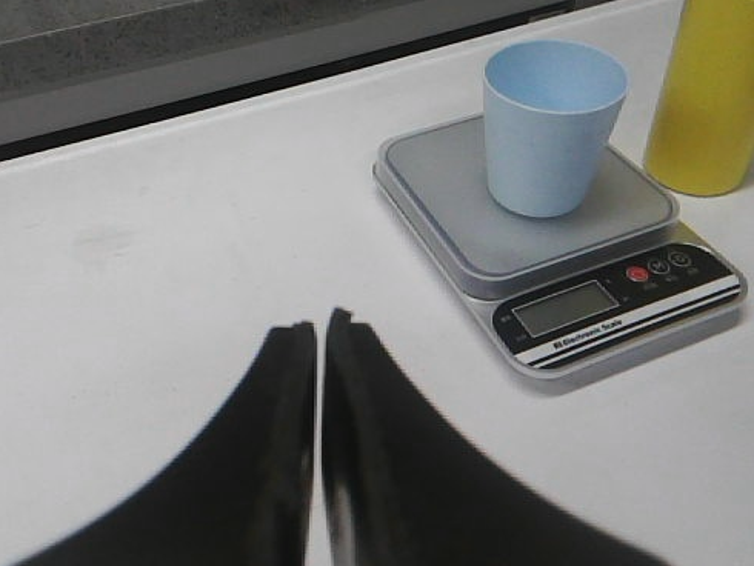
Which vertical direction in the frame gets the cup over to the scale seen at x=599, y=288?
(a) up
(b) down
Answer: (b)
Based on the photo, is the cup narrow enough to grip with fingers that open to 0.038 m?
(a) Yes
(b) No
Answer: (b)
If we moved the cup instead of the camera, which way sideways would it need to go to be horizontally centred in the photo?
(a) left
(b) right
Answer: (a)
